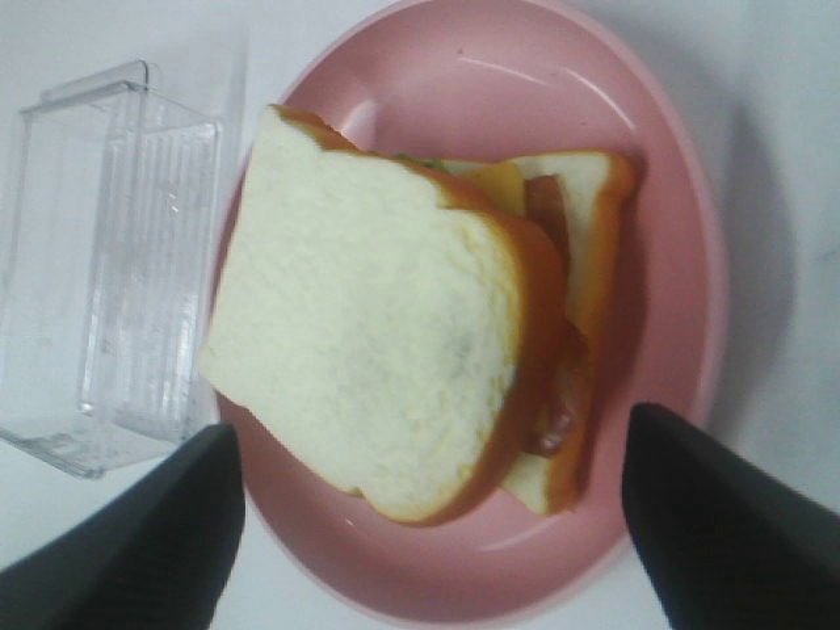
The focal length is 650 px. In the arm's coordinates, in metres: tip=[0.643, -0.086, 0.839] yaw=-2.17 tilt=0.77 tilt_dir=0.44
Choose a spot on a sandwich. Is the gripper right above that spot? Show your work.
Sandwich: pixel (381, 353)
Spot straight below the gripper: (620, 397)
Error right in the picture: about -0.054 m
Error up in the picture: about 0.013 m
Picture right, in the arm's axes = (cos(yaw), sin(yaw)) = (cos(-2.17), sin(-2.17)) = (-0.564, -0.826)
Picture up, in the arm's axes = (-sin(yaw), cos(yaw)) = (0.826, -0.564)
Move = error right * picture right + error up * picture up = -0.054 * (-0.564, -0.826) + 0.013 * (0.826, -0.564) = (0.041, 0.037) m
New position = tip + move = (0.643, -0.086) + (0.041, 0.037) = (0.684, -0.049) m
Length of the move = sqrt(0.041^2 + 0.037^2) = 0.055 m
Lined up (within 0.02 m)? 0.055 >= 0.02, so no
